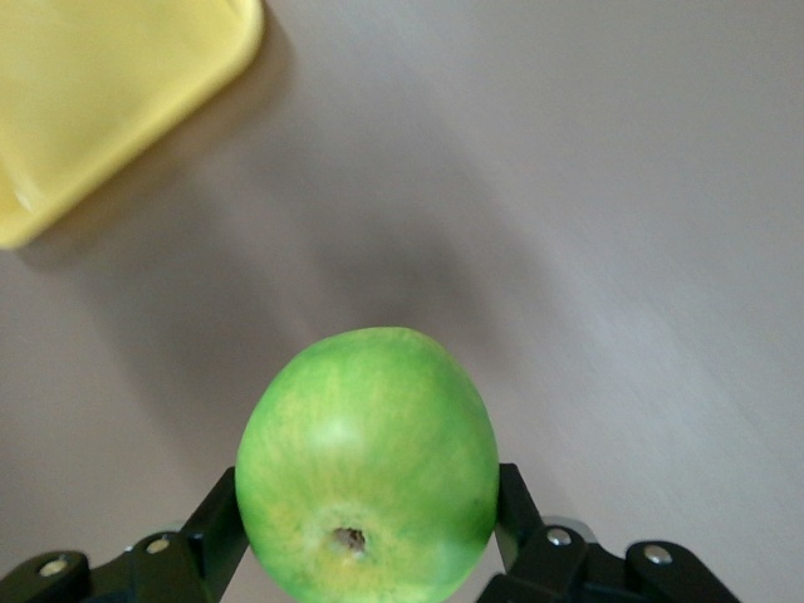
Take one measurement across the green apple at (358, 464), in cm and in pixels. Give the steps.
Physical size ≈ 7.0 cm
Endpoints: (236, 464), (498, 464)
Size in the image = 498 − 236 = 262 px
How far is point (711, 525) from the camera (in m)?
0.261
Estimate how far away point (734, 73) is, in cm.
25.2
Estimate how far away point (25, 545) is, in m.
0.374
